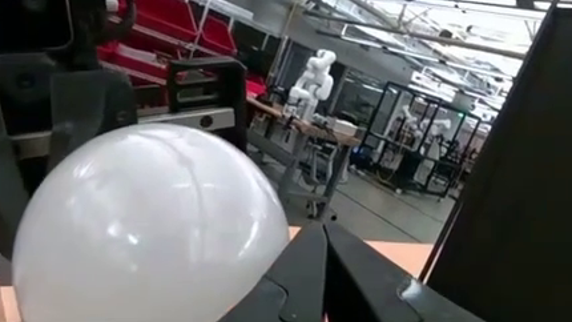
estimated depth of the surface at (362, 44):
587 cm
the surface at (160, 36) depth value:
317 cm
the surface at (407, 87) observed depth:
603 cm
